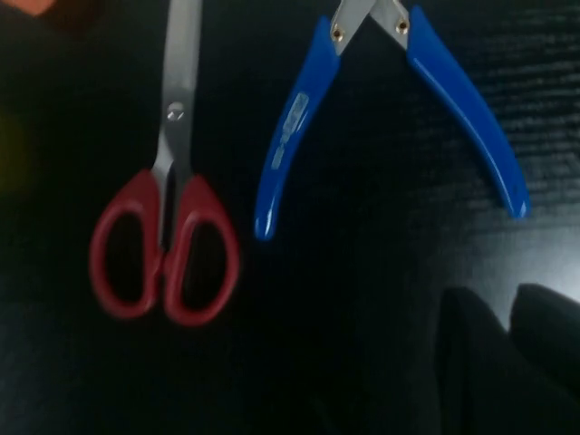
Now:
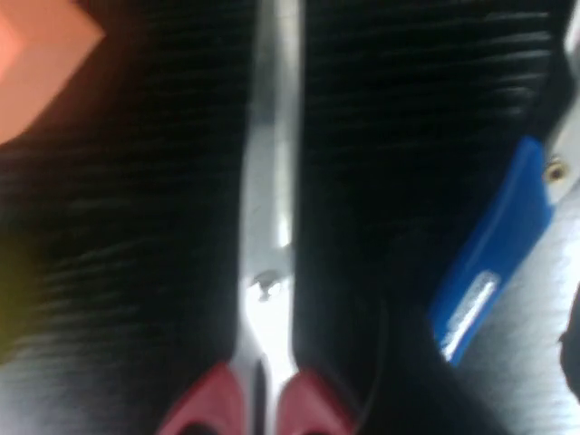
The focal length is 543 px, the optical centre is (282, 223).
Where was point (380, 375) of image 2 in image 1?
on the gripper
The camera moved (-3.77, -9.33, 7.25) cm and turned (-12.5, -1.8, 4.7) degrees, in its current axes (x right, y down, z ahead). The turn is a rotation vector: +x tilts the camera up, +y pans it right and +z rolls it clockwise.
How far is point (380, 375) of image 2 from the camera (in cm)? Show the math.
Match in image 1: it moves with the camera, so can't triangulate
Estimated depth ≈ 7.9 cm
